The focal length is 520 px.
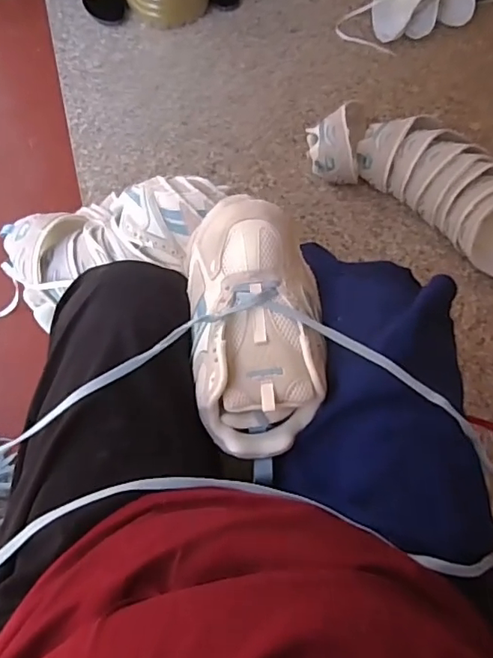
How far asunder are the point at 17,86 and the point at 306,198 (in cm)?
66.3

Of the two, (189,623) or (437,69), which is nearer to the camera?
(189,623)

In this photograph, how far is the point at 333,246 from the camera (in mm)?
1022

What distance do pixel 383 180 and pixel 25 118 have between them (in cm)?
73.9

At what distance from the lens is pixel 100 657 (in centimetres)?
27.9

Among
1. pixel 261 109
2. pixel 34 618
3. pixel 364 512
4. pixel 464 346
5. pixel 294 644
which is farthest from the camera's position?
pixel 261 109

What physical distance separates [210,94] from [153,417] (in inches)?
34.89

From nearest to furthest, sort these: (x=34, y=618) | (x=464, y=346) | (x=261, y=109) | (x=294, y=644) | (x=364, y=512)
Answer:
(x=294, y=644) < (x=34, y=618) < (x=364, y=512) < (x=464, y=346) < (x=261, y=109)

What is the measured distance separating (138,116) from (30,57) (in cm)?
29.1

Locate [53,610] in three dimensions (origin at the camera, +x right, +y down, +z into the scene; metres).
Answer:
(-0.120, 0.173, 0.338)

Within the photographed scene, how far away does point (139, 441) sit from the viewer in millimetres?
430

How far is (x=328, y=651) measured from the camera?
0.27 m

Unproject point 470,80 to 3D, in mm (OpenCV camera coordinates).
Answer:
(510, -570, 1179)

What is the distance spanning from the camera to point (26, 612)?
351 mm

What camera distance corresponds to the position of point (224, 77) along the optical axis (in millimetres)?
1122

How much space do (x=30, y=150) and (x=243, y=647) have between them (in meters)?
1.00

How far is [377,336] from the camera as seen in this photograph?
1.488ft

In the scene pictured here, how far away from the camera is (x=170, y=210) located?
26.95 inches

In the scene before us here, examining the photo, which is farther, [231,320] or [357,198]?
[357,198]

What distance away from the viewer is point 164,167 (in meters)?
1.03

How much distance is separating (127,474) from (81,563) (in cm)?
7.7

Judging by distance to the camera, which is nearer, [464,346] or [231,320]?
[231,320]

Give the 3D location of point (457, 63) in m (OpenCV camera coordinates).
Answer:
(0.490, -0.620, 1.195)
